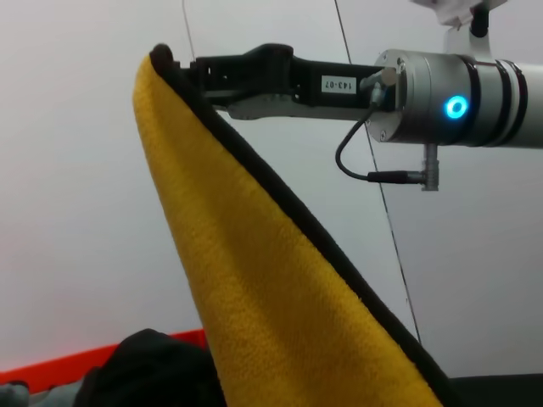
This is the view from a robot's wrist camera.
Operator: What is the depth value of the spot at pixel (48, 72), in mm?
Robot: 525
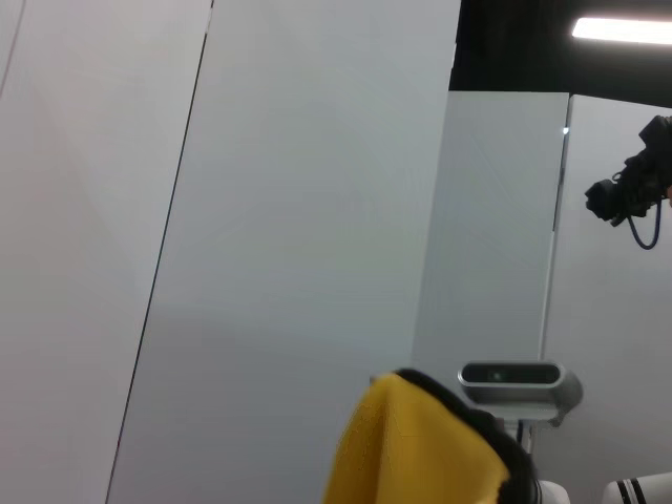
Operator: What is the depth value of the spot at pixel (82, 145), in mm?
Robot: 704
